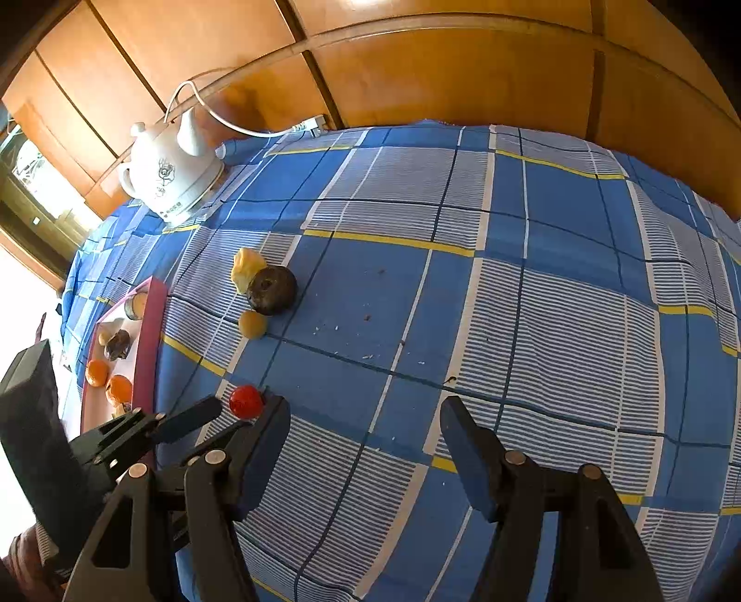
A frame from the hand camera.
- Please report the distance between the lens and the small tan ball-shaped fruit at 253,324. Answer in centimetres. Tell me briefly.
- Its depth is about 22.0 cm.
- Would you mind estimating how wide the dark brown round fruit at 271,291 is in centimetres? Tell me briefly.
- Close to 4.3 cm.
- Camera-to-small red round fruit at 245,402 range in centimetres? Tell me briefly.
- The depth is 18.7 cm.
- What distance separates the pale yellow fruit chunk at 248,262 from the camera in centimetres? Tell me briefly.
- About 24.1 cm.
